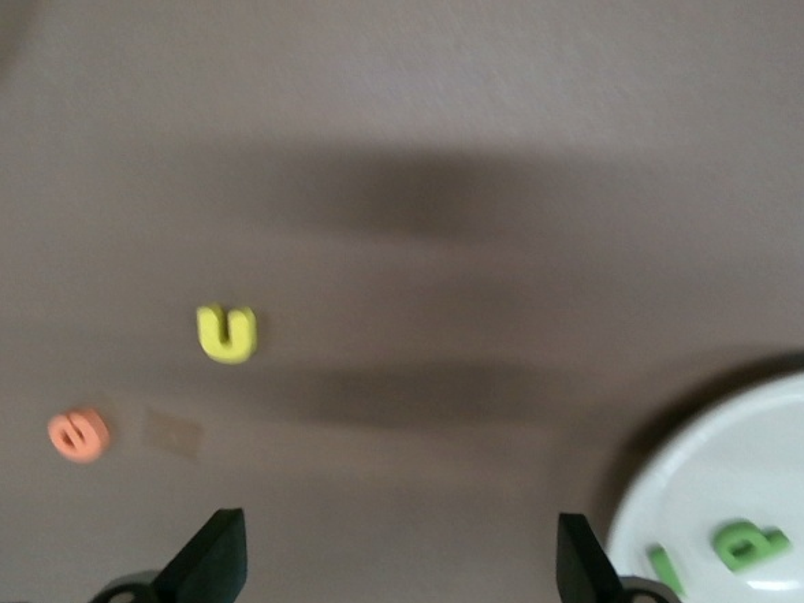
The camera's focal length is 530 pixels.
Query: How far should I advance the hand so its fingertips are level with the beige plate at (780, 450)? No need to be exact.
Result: 8 centimeters
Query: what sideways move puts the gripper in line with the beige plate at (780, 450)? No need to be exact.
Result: 17 centimeters right
